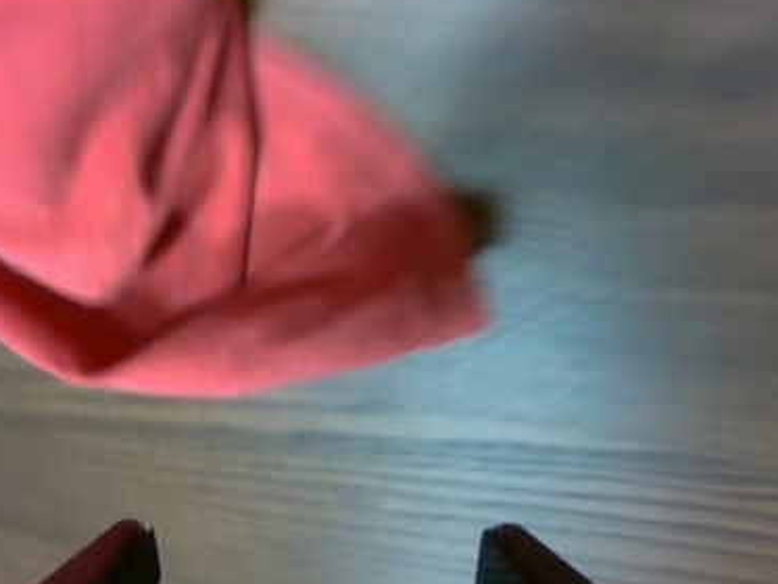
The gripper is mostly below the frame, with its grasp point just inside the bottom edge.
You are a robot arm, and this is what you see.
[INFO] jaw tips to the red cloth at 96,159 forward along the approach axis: 8.9 centimeters
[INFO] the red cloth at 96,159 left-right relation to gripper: left
